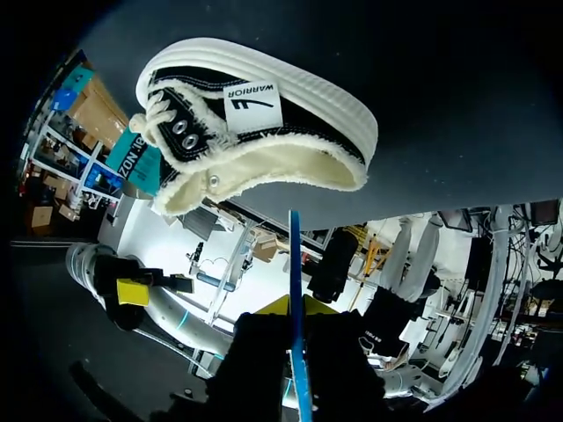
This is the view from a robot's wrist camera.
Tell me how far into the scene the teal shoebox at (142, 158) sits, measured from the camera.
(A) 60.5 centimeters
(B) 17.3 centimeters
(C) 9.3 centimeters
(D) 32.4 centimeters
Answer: D
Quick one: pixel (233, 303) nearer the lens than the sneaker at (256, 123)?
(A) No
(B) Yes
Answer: A
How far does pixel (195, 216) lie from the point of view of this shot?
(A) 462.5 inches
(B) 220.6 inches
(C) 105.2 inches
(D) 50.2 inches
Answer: C
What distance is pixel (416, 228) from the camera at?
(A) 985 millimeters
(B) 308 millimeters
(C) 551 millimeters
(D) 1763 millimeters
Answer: D
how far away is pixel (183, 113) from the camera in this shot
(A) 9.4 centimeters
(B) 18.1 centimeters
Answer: A
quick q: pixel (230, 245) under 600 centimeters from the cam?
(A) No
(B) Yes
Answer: B
